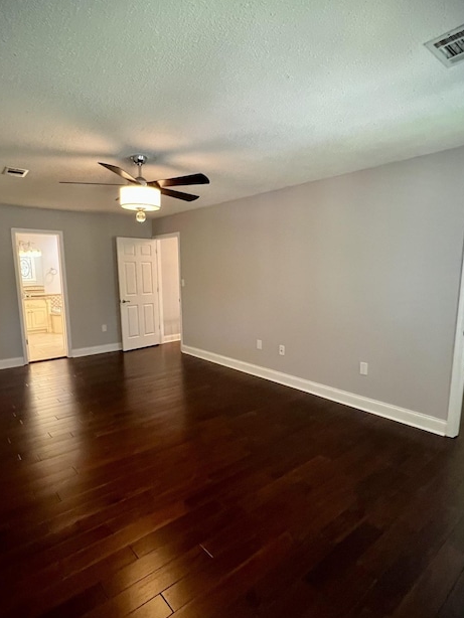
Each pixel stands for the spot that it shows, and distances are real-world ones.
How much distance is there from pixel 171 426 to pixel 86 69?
9.04ft

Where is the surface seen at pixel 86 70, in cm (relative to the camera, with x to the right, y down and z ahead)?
(-73, -118, 169)

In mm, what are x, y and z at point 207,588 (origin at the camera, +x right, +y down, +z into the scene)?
(-118, 1327, 1489)

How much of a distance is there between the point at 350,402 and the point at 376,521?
176 cm

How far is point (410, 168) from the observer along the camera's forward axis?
3.12 meters

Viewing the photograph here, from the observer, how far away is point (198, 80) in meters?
1.80

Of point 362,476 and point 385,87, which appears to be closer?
point 385,87

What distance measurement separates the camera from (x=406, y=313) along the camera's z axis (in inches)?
126

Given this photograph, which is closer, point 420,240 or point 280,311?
point 420,240

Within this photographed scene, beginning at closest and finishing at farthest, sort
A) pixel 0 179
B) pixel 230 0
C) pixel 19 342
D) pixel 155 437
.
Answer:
pixel 230 0 → pixel 155 437 → pixel 0 179 → pixel 19 342

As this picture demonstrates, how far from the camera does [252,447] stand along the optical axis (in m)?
2.75

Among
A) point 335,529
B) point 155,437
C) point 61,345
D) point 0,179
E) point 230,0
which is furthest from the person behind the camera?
point 61,345

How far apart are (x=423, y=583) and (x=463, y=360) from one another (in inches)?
76.7

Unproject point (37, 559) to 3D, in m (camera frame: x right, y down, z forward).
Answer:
(-1.02, 1.32, 1.63)

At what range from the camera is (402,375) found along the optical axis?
324 cm

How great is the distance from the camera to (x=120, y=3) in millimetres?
1292

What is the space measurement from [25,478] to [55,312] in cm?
601

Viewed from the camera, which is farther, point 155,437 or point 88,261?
point 88,261

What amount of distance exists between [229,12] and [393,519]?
2.67m

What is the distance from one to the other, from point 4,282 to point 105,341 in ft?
6.16

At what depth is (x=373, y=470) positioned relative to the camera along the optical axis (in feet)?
8.02

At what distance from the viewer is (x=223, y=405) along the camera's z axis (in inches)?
144

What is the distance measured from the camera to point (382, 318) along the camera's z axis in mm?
3353
